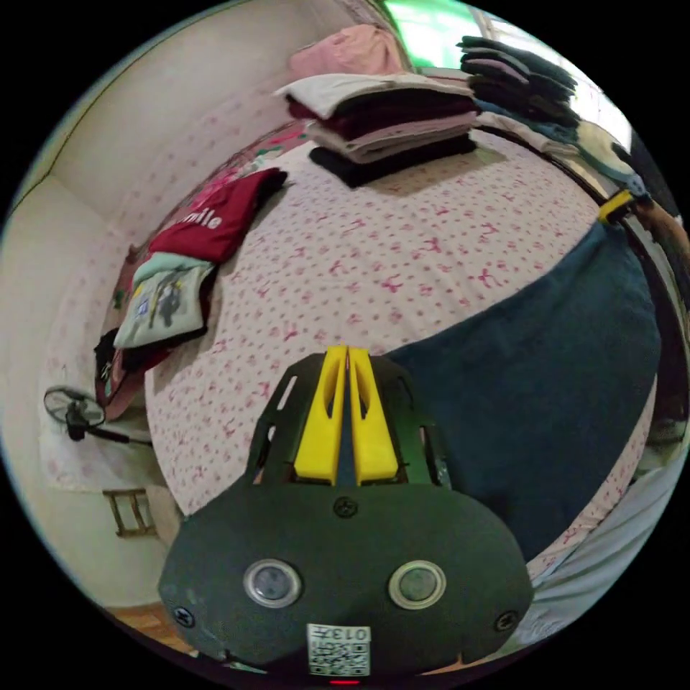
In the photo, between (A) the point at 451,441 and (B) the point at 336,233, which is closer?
(A) the point at 451,441

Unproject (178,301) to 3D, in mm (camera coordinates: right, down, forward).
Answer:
(-350, -102, 325)

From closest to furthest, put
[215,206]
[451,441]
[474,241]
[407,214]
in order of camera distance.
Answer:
1. [451,441]
2. [474,241]
3. [407,214]
4. [215,206]

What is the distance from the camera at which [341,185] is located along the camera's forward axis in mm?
404

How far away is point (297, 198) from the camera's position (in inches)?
17.19

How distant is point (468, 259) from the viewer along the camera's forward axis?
0.260 m

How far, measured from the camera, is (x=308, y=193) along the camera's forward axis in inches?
16.97

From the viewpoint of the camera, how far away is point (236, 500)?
0.045 metres

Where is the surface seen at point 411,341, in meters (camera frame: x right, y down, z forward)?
(0.084, -0.013, 0.256)

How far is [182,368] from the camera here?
0.395 m

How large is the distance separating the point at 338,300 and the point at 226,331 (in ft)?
0.806

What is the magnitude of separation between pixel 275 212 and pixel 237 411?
49.2cm

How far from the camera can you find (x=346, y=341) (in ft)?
0.931

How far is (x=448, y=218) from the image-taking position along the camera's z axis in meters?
0.291

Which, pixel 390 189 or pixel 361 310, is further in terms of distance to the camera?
pixel 390 189

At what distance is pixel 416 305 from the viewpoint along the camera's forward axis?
26.7 centimetres

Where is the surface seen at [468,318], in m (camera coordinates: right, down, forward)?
(0.147, -0.039, 0.219)

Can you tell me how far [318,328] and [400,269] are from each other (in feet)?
0.512

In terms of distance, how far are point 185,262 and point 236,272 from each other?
0.145 meters

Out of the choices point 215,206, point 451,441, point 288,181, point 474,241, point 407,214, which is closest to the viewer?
point 451,441

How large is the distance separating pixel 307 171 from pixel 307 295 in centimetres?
49.8

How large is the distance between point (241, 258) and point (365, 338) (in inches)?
15.15
